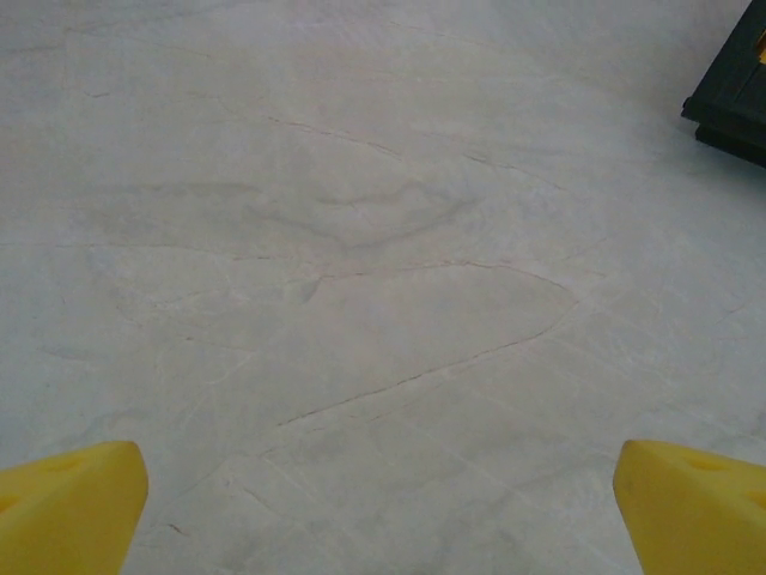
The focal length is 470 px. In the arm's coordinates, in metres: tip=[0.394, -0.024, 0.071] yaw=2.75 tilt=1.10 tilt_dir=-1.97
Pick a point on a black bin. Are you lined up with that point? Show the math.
Black bin: pixel (731, 109)
Spot straight below the gripper: (376, 521)
Offset right in the picture: about 0.148 m
Offset up in the picture: about 0.147 m
Picture right, in the arm's axes = (cos(yaw), sin(yaw)) = (cos(2.75), sin(2.75)) = (-0.924, 0.382)
Picture up, in the arm's axes = (-sin(yaw), cos(yaw)) = (-0.382, -0.924)
Move = offset right * picture right + offset up * picture up = 0.148 * (-0.924, 0.382) + 0.147 * (-0.382, -0.924) = (-0.193, -0.079) m
Goal = tip + move = (0.394, -0.024) + (-0.193, -0.079) = (0.201, -0.103) m
Distance to move = sqrt((-0.193)^2 + (-0.079)^2) = 0.209 m
Lined up (within 0.02 m)? 0.209 >= 0.02, so no
